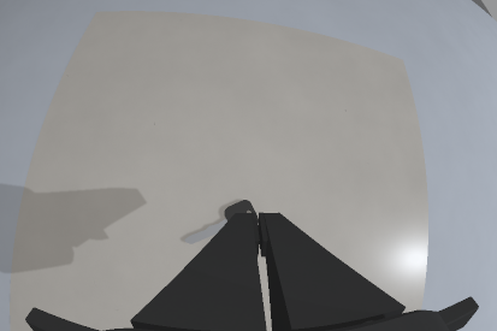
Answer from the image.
pixel (444, 66) horizontal side vs hand - right
pixel (288, 94) relative offset (hand frame) - 3.3 cm to the right; 4.6 cm up; 10.9 cm forward
remaining stroke from the gripper tips to the key - 4.7 cm
tool-frame up/down offset to pixel (259, 87) - 5.1 cm up
sideways offset of the key from fingertips - 1.4 cm to the left
